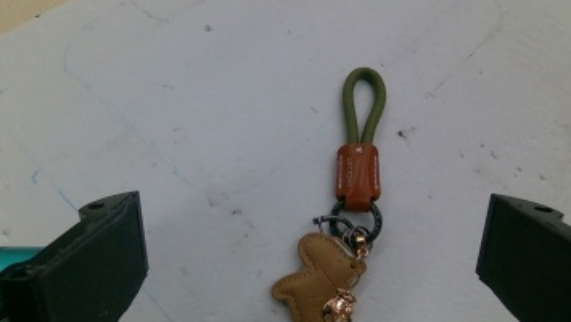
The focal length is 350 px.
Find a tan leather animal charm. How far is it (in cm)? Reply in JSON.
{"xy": [316, 293], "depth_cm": 16.6}
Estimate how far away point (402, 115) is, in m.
0.23
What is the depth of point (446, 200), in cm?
19.9
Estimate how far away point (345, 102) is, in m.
0.22
